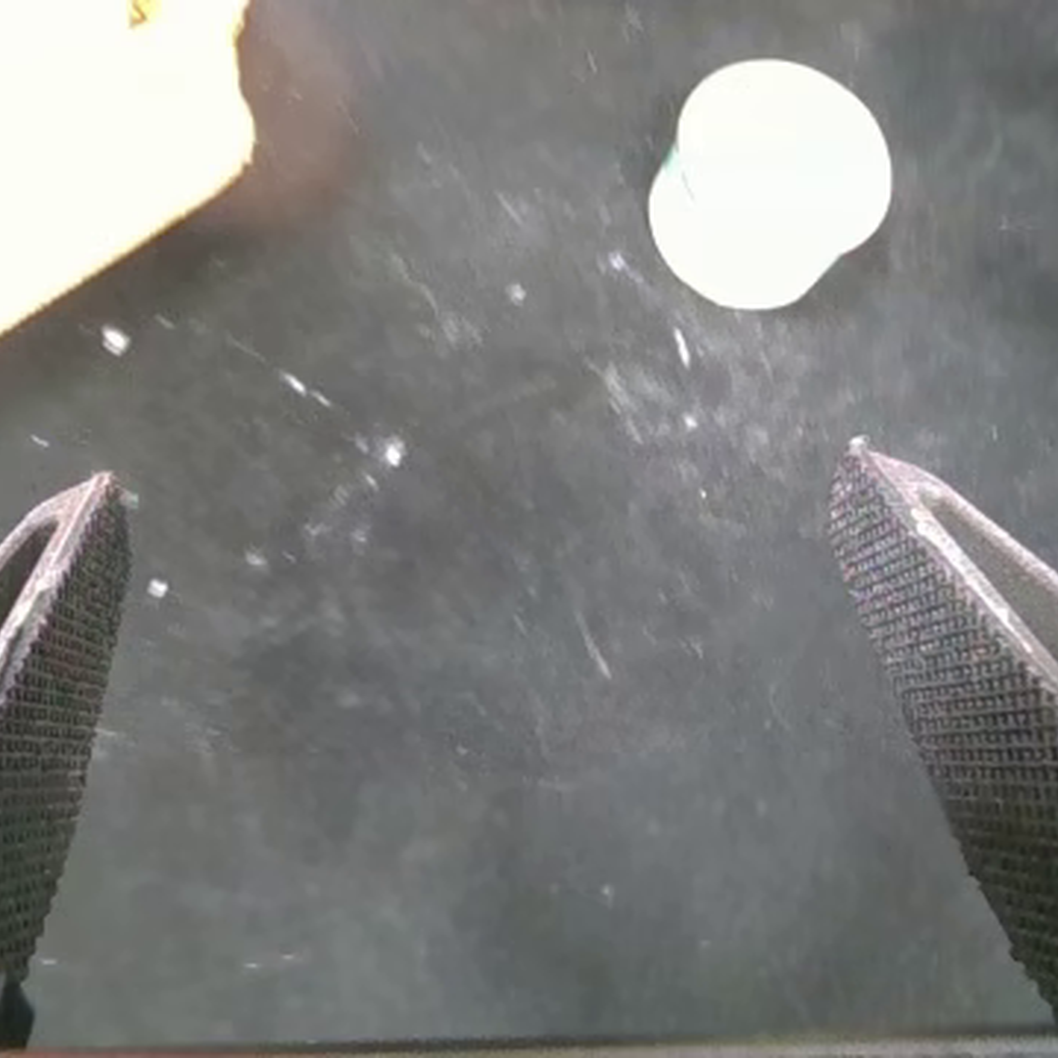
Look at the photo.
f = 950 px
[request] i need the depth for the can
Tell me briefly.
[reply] Seen from the camera, the can lies at a depth of 11 inches.
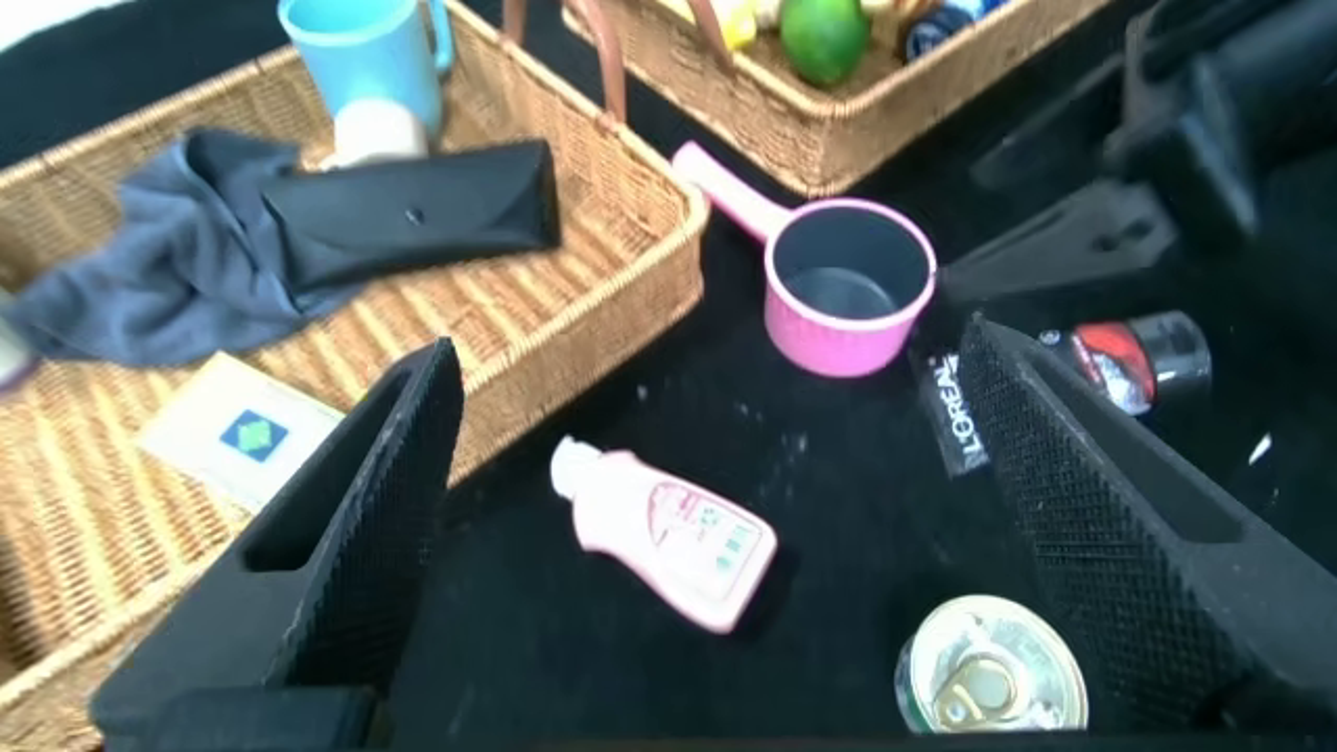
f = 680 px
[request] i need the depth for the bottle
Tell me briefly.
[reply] Seen from the camera, the bottle lies at a depth of 12 inches.
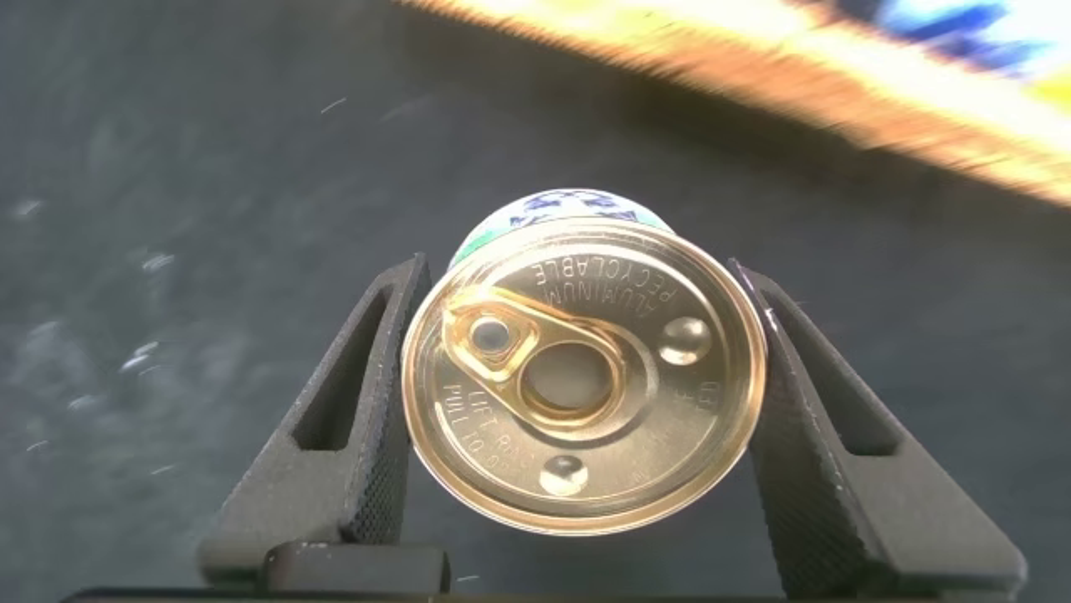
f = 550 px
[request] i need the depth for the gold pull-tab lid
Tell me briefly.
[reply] Seen from the camera, the gold pull-tab lid lies at a depth of 4 inches.
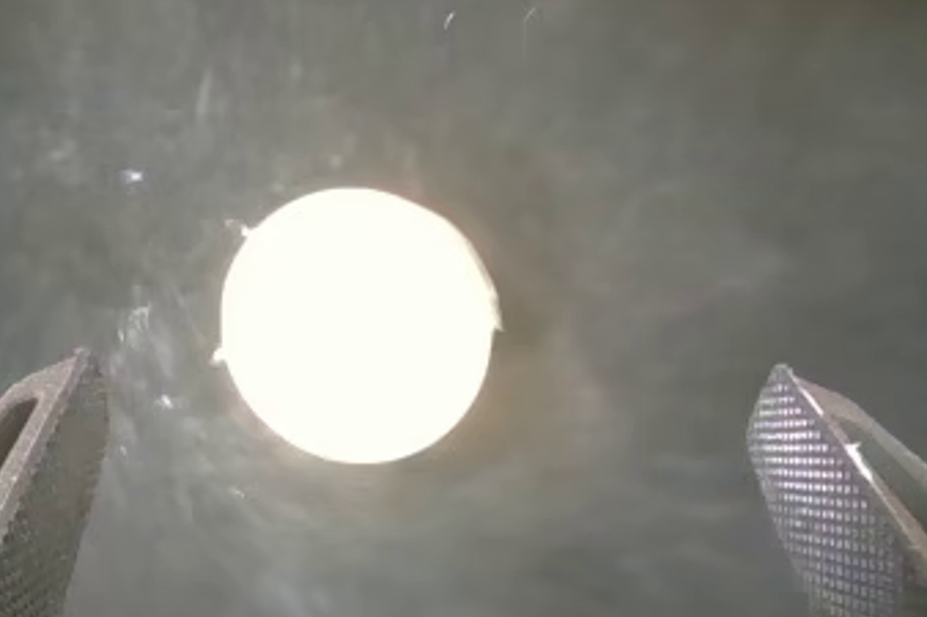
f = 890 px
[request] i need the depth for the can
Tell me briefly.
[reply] Seen from the camera, the can lies at a depth of 8 inches.
